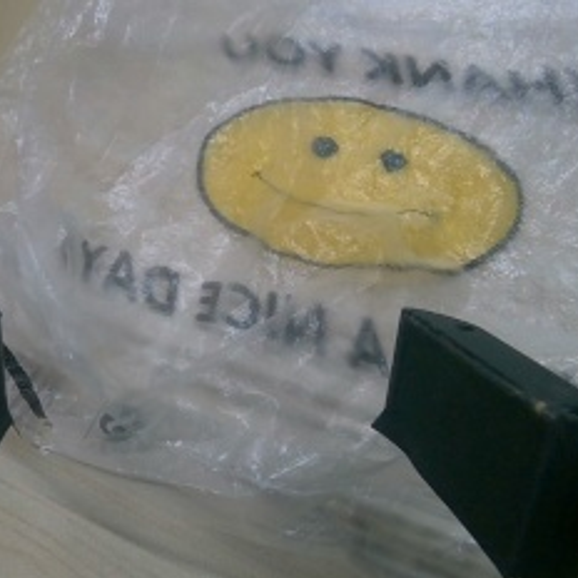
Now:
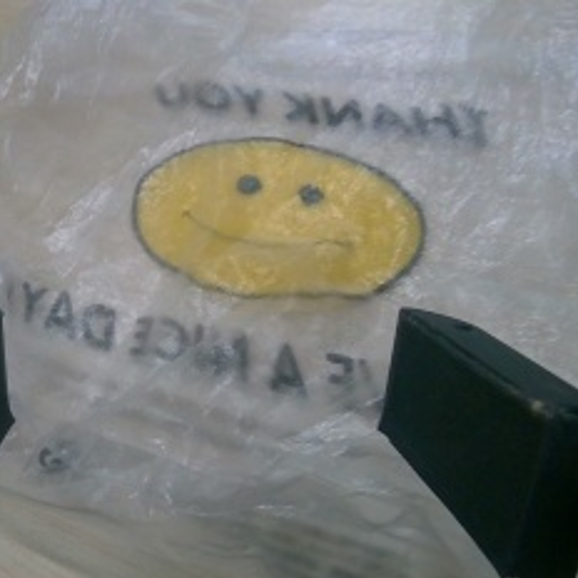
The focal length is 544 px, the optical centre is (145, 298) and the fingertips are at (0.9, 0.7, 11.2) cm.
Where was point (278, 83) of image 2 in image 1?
[362, 36]
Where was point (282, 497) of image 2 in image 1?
[374, 480]
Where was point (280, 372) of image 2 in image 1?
[361, 348]
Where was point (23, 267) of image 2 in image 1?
[85, 223]
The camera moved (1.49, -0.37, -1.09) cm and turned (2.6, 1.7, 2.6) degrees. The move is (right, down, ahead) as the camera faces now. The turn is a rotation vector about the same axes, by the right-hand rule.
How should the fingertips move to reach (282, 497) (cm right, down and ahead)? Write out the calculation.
Match in image 1: (374, 480)
Lens distortion: small
Without the rotation = (374, 480) rotated by (-2.6, -1.7, -2.6) degrees = (367, 495)
Disparity in x = 367 - 282 = 85 px
Pixels from centre = 367 - 145 = 222 px
Depth = (focal length * move right - pixels from centre * move ahead) / disparity = (544 * 1.49 - 222 * (-1.09)) / 85 = (810.56 - (-241.98)) / 85 = 1052.54 / 85 = 12.4 cm
Right of the camera = (x - centre x) * depth / focal length = (282 - 145) * 12.4 / 544 = 3.1 cm
Down from the camera = (y - centre y) * depth / focal length = (497 - 298) * 12.4 / 544 = 4.5 cm
From the fingertips = (right, down, depth) - fingertips = (3.1, 4.5, 12.4) - (0.9, 0.7, 11.2) = (2.2, 3.8, 1.2) cm
Between the fingers? no
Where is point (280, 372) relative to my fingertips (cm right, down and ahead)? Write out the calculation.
Match in image 1: (361, 348)
Lens distortion: small
Without the rotation = (361, 348) rotated by (-2.6, -1.7, -2.6) degrees = (346, 363)
Disparity in x = 346 - 280 = 66 px
Pixels from centre = 346 - 145 = 201 px
Depth = (focal length * move right - pixels from centre * move ahead) / disparity = (544 * 1.49 - 201 * (-1.09)) / 66 = (810.56 - (-219.09)) / 66 = 1029.65 / 66 = 15.6 cm
Right of the camera = (x - centre x) * depth / focal length = (280 - 145) * 15.6 / 544 = 3.9 cm
Down from the camera = (y - centre y) * depth / focal length = (372 - 298) * 15.6 / 544 = 2.1 cm
From the fingertips = (right, down, depth) - fingertips = (3.9, 2.1, 15.6) - (0.9, 0.7, 11.2) = (3.0, 1.4, 4.4) cm
Between the fingers? no
